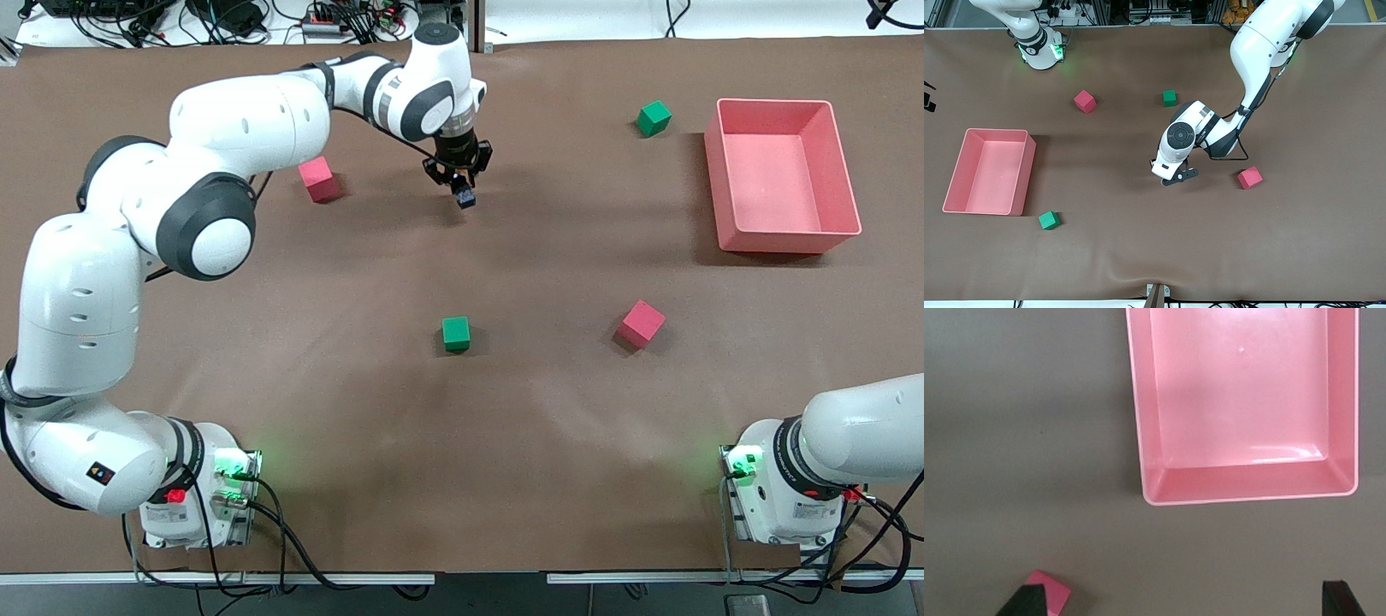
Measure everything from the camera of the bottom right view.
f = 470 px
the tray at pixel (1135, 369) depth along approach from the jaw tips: 0.36 m.
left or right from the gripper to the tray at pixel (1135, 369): Left.
